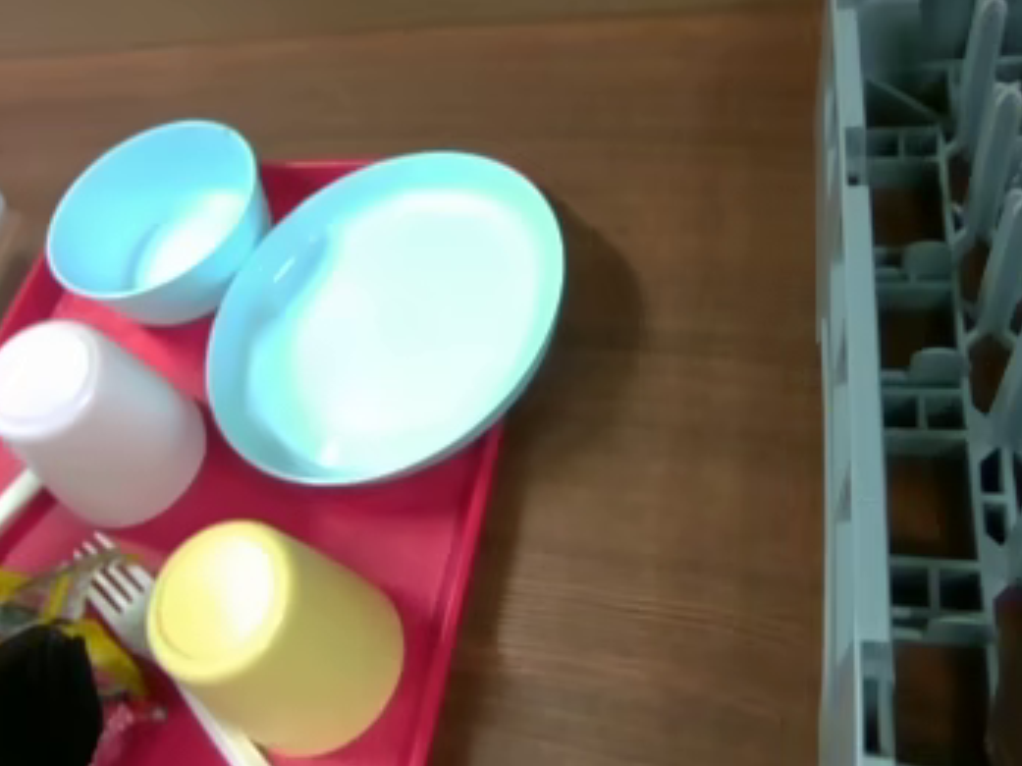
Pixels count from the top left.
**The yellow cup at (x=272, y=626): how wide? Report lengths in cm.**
roughly 6.4 centimetres

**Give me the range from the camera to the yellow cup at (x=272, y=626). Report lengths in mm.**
roughly 312 millimetres

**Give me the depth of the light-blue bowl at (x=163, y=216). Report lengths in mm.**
roughly 543 millimetres

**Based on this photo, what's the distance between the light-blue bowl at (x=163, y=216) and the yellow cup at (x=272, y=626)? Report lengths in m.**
roughly 0.308 metres

